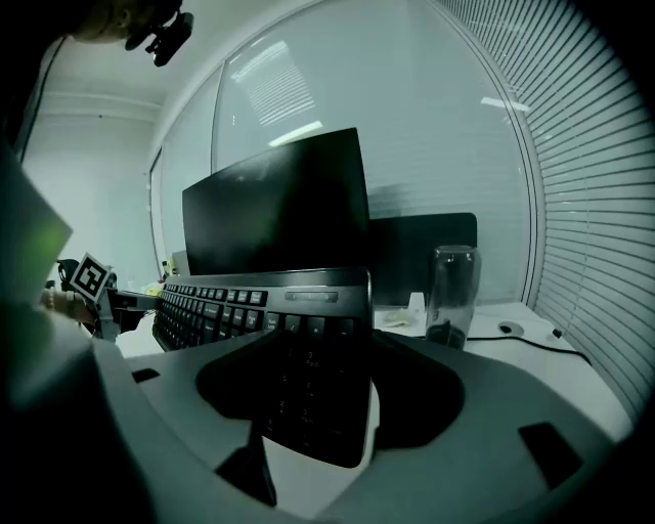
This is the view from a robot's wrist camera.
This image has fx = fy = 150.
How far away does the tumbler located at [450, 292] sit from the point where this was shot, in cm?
Approx. 17.1cm
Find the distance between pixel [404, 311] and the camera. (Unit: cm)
Approx. 36.4cm
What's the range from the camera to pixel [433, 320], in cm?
Approx. 19.7cm
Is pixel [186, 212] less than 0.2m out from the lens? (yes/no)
No
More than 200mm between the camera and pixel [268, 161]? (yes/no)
Yes
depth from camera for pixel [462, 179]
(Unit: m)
Approx. 0.304m
